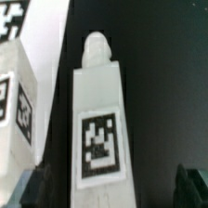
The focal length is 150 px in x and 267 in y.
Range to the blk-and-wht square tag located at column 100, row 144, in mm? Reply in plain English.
The distance between the lens and the blk-and-wht square tag located at column 100, row 144 is 78 millimeters.
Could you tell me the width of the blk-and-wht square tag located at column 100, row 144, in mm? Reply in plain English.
The real-world width of the blk-and-wht square tag located at column 100, row 144 is close to 19 millimeters.
